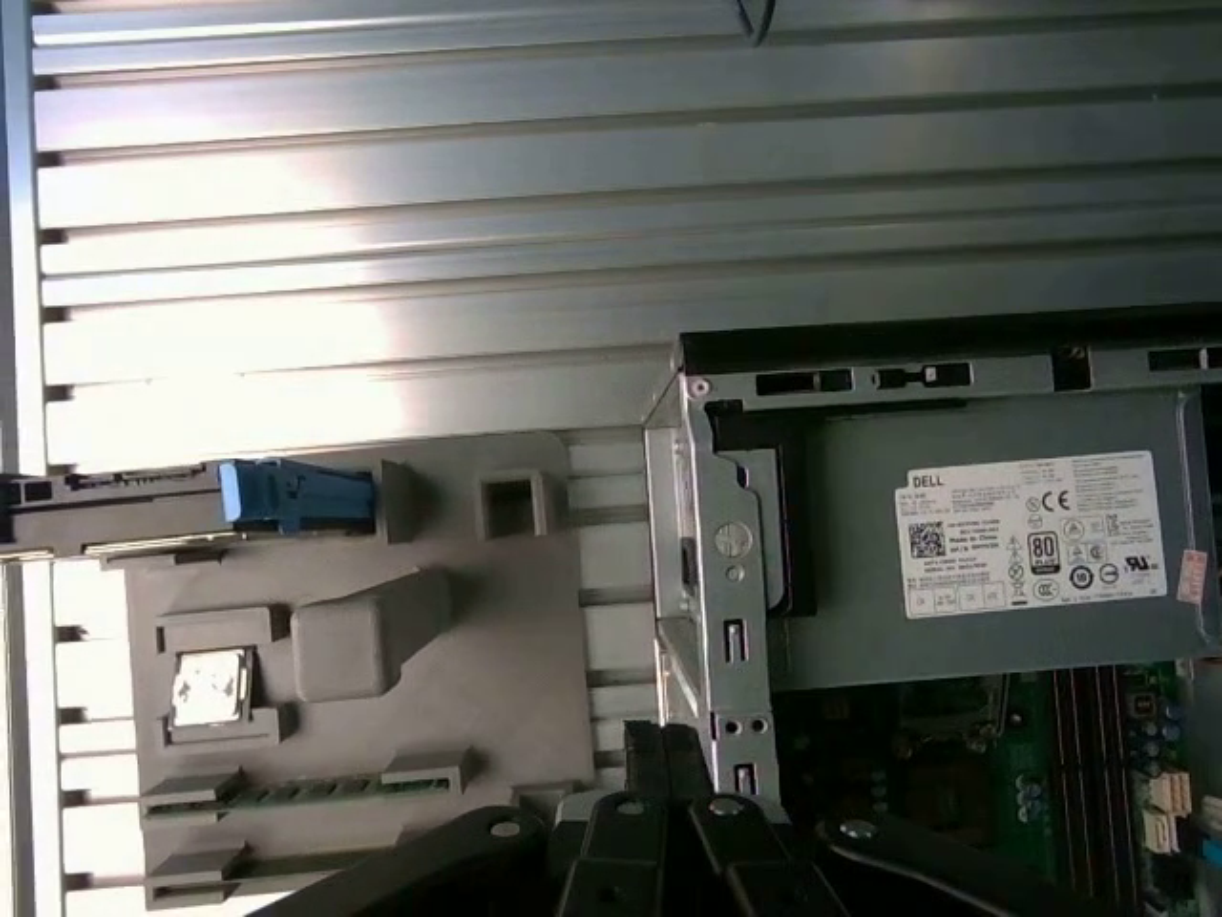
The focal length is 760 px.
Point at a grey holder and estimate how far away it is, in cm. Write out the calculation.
Position in the image: (346, 633)
Edges: (361, 592), (391, 689)
Size in pixels = √((391 − 361)² + (689 − 592)²) = 102 px
Physical size ≈ 3.1 cm
Depth = focal length × physical size ÷ size in pixels = 760 × 3.1 ÷ 102 = 23.1 cm
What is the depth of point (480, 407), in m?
0.377
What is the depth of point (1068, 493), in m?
0.218
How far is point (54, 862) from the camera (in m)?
0.364
